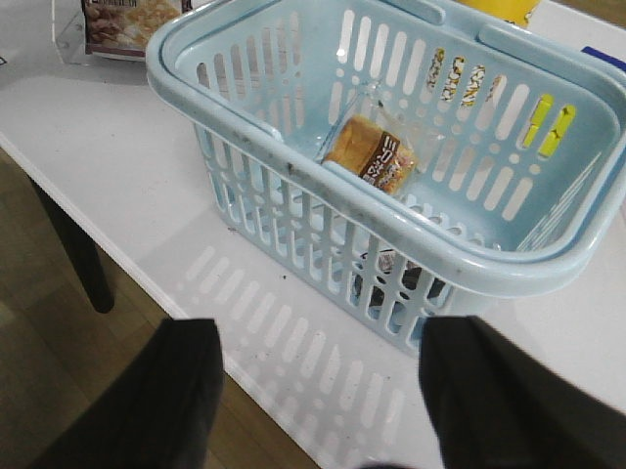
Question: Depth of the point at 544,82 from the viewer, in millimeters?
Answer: Somewhere near 369 mm.

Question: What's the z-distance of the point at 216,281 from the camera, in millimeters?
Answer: About 437 mm.

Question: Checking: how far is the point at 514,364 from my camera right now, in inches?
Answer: That's 3.4 in.

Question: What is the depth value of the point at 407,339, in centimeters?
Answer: Maybe 37.2 cm.

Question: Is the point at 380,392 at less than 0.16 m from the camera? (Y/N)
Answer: N.

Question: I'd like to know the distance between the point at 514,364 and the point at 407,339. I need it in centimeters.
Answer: Looks like 29.6 cm.

